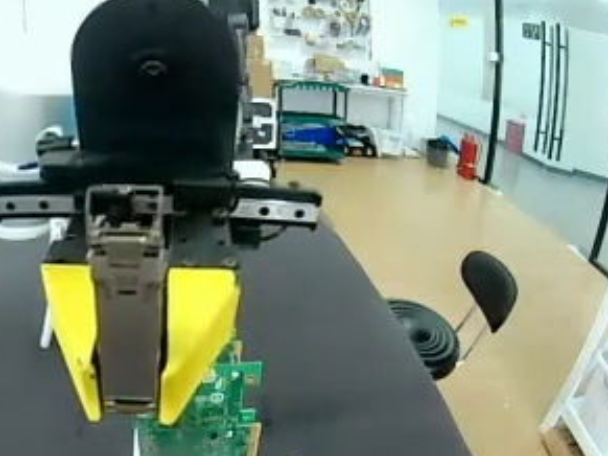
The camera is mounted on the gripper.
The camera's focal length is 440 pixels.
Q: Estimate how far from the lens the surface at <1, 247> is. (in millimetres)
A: 592
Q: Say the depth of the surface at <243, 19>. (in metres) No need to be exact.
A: 2.31
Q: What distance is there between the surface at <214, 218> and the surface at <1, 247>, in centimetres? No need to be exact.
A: 62
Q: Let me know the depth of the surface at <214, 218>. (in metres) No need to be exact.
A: 0.16
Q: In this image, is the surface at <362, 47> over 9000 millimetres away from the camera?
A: No
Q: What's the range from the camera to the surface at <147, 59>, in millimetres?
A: 154
